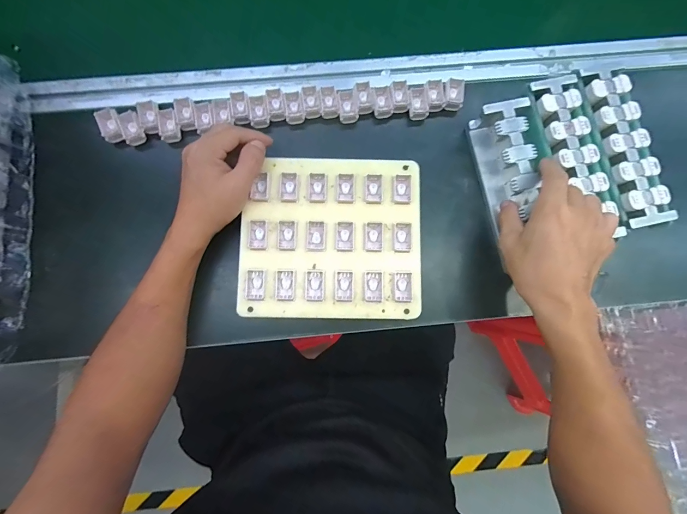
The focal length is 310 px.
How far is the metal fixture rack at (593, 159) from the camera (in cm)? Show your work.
Edge pixels: (481, 185), (651, 139)
True size ~ 20.2 cm
Apparent size = sqrt((651 - 481)**2 + (185 - 139)**2) = 176 px
Depth = focal length * true size / apparent size = 310 * 20.2 / 176 = 35.6 cm
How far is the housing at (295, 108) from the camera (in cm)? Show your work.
Edge pixels: (293, 91), (296, 124)
True size ~ 4.0 cm
Apparent size = sqrt((296 - 293)**2 + (124 - 91)**2) = 33 px
Depth = focal length * true size / apparent size = 310 * 4.0 / 33 = 37.6 cm
